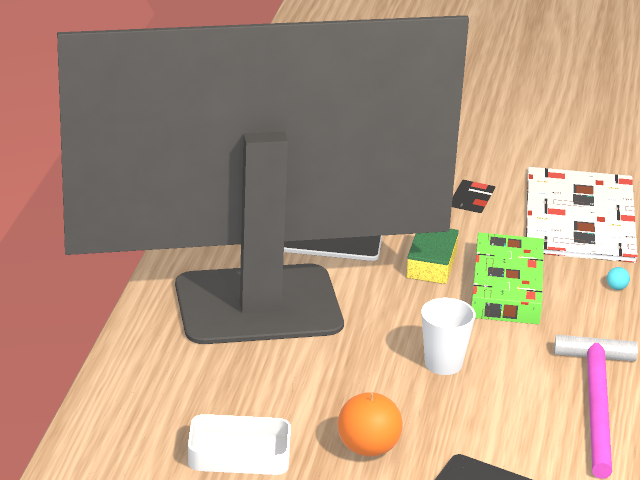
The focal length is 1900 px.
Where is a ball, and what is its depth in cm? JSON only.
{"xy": [618, 278], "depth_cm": 270.7}
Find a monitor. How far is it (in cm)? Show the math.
Position in the image: (259, 153)
Edge pixels: (63, 190), (454, 174)
Apparent span = √((454 − 63)² + (190 − 174)²) = 391 px
True span ≈ 52.9 cm
Depth = focal length × true span ÷ apparent span = 1900 × 52.9 ÷ 391 = 257.1 cm
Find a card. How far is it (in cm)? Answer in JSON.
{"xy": [472, 196], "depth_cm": 293.0}
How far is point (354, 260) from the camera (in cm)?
276.5
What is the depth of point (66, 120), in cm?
244.2
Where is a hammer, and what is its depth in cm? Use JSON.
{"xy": [597, 388], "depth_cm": 248.4}
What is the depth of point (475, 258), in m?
2.77
